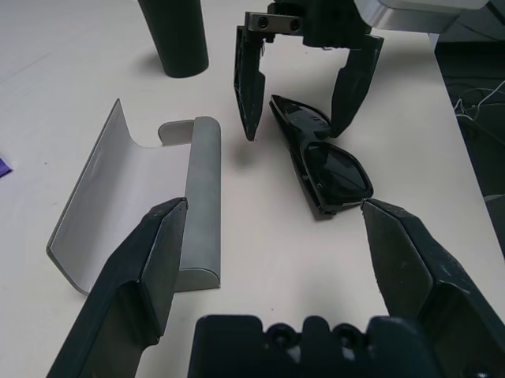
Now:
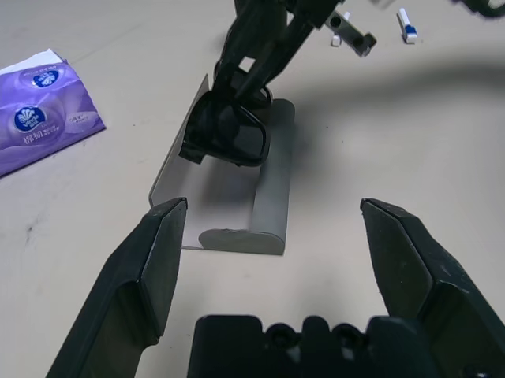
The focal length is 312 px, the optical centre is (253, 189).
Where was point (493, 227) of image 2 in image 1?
[426, 222]
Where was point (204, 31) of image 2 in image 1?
[121, 54]
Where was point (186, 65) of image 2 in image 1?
[102, 91]
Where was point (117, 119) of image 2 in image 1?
[24, 160]
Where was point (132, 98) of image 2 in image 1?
[41, 133]
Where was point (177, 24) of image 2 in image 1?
[91, 48]
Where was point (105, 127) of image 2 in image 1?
[10, 170]
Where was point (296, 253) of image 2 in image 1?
[234, 284]
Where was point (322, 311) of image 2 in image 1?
hidden
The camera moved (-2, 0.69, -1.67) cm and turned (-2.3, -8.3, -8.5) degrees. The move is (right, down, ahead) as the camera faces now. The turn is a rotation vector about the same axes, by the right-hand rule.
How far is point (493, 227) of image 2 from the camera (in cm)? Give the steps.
Same point in image 1: (426, 222)
Lens distortion: small
Without the rotation = (426, 222) rotated by (2.3, 8.3, 8.5) degrees = (483, 243)
Parallax in y = 243 − 227 = 16 px
Pixels from centre = 243 − 189 = 54 px
Depth = (focal length × move down − pixels from centre × move ahead) ÷ parallax = (312 × 0.69 − 54 × (-1.67)) ÷ 16 = (215.28 − (-90.18)) ÷ 16 = 305.46 ÷ 16 = 19.1 cm
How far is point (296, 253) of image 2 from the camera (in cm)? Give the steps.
Same point in image 1: (234, 284)
Lens distortion: small
Without the rotation = (234, 284) rotated by (2.3, 8.3, 8.5) degrees = (266, 270)
Parallax in x = 266 − 296 = -30 px
Pixels from centre = 266 − 253 = 13 px
Depth = (focal length × move right − pixels from centre × move ahead) ÷ parallax = (312 × (-2) − 13 × (-1.67)) ÷ (-30) = (-624 − (-21.71)) ÷ (-30) = -602.29 ÷ (-30) = 20.1 cm
